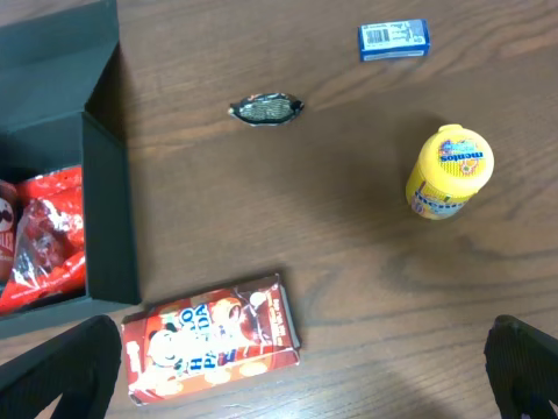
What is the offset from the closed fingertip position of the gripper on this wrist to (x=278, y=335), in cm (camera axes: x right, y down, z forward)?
(-0.5, 7.0, 21.7)

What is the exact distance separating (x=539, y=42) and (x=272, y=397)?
0.48m

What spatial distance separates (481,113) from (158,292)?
387 mm

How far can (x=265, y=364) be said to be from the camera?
315 millimetres

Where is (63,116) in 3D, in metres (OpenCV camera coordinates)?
(-0.202, -0.087, 0.364)

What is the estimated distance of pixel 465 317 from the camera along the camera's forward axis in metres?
0.33

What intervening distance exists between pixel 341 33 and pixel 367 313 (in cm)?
33.0

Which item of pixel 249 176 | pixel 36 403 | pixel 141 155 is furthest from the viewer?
pixel 141 155

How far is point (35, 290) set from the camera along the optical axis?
0.34 meters

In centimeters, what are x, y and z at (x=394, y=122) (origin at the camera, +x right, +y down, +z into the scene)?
(12.7, -9.5, 40.5)

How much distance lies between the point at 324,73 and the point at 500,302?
0.998 feet

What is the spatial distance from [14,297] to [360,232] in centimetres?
31.8

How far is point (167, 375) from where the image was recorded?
31.5cm

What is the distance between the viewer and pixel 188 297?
0.38 metres

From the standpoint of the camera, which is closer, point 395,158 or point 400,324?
point 400,324

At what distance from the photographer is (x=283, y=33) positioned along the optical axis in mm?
466

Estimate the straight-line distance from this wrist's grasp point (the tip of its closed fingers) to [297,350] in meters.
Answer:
0.24

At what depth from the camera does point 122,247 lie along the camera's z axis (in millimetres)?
378

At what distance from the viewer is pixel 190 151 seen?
43.0 centimetres

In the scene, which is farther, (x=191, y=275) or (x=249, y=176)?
(x=249, y=176)

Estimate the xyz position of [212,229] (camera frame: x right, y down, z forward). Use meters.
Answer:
(-0.068, 0.021, 0.396)

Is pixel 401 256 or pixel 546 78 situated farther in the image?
pixel 546 78

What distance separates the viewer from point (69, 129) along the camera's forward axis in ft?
1.24

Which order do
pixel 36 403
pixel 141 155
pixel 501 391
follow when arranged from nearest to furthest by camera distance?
pixel 36 403 < pixel 501 391 < pixel 141 155

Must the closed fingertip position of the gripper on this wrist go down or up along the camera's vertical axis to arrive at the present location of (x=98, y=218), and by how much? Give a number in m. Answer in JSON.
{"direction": "up", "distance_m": 0.027}

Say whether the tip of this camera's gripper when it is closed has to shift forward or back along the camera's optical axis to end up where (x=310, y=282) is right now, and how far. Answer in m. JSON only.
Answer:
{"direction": "forward", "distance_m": 0.269}

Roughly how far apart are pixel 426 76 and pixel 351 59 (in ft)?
0.29
